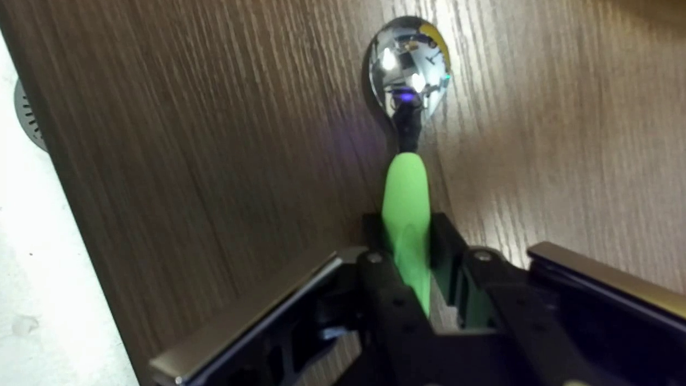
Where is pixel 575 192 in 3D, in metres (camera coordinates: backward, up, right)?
(-0.182, 0.000, 0.105)

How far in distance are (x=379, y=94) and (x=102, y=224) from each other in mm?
127

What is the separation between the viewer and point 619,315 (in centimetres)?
10.0

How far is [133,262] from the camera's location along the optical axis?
173 mm

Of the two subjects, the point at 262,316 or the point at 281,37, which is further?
the point at 281,37

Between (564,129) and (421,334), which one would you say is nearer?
(421,334)

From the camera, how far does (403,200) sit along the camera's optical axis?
0.512 feet

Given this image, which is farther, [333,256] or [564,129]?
[564,129]

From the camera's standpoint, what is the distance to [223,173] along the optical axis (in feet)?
0.553

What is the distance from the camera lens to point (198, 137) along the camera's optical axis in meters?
0.166

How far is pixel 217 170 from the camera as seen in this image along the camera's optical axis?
6.62 inches

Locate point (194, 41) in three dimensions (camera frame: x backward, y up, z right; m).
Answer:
(-0.160, 0.060, -0.059)

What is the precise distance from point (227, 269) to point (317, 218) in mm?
45

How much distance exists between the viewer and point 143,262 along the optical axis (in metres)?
0.174

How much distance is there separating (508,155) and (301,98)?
9.2 centimetres

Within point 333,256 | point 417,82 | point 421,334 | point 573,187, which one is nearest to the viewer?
point 421,334

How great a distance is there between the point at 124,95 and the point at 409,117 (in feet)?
0.374

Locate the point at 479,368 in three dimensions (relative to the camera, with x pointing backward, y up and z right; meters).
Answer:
(-0.082, -0.036, 0.028)

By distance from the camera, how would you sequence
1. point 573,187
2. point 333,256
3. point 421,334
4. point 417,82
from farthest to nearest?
point 573,187 → point 417,82 → point 333,256 → point 421,334

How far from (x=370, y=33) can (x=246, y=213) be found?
9.0 cm

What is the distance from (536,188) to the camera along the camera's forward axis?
180 mm

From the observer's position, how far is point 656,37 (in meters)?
0.170

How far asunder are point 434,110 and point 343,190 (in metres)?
0.050
